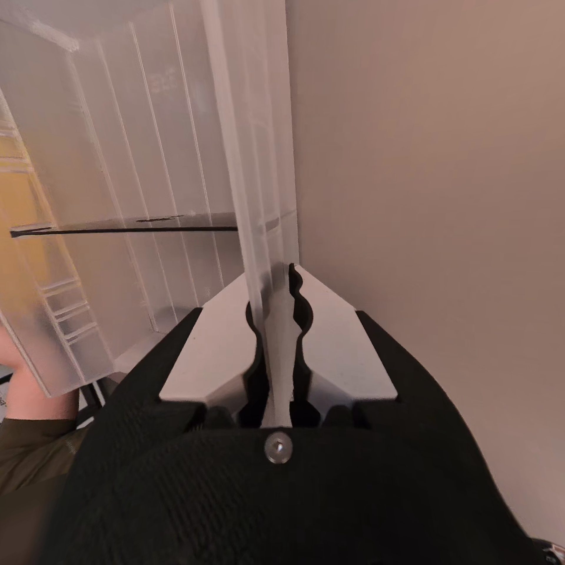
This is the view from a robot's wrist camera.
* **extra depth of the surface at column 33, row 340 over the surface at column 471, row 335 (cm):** 4.1
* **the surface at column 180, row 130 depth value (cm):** 16.5
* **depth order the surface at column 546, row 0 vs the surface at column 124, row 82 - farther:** surface at column 124, row 82
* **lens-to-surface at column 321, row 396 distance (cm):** 7.0
